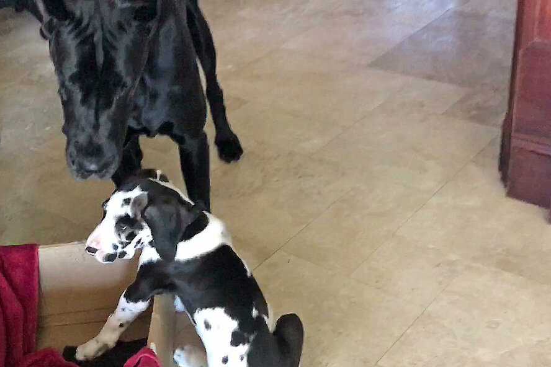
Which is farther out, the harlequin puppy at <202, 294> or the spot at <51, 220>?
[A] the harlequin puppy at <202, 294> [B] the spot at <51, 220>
B
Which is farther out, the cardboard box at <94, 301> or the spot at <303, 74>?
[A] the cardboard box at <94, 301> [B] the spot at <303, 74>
B
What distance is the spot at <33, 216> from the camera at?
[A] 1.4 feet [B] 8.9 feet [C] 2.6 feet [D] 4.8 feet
B
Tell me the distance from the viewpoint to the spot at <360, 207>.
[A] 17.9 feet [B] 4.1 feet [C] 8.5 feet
C
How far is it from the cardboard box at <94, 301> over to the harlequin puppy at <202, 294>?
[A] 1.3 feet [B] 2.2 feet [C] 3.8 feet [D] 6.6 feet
A
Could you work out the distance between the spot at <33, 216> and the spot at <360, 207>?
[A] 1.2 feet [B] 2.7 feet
B
